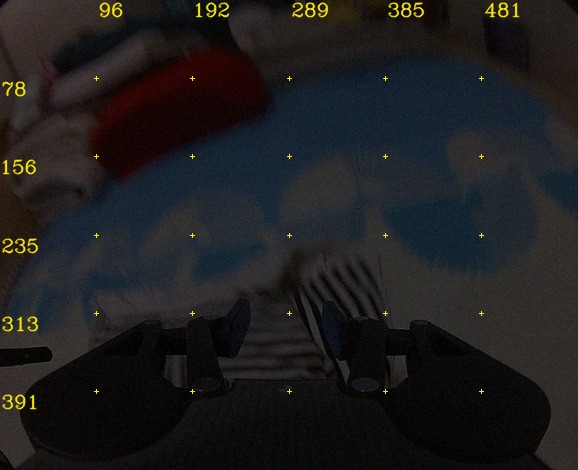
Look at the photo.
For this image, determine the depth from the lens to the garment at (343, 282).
Around 310 mm.
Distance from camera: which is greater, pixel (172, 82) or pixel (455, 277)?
Pixel (172, 82).
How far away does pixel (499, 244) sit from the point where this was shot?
About 272 mm.
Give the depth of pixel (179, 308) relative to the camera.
Roughly 358 mm.
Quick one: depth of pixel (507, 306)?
The depth is 222 mm.
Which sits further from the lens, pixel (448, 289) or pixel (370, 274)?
Pixel (370, 274), by depth.
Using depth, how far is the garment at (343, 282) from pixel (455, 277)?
137 mm or so.
